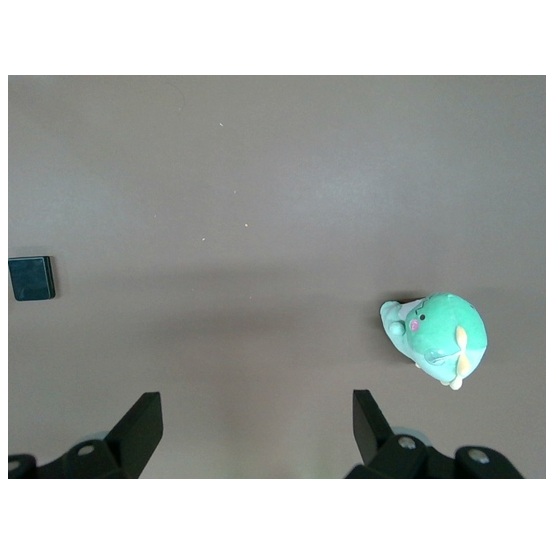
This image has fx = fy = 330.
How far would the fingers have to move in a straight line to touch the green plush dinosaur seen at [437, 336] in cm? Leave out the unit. 34.5
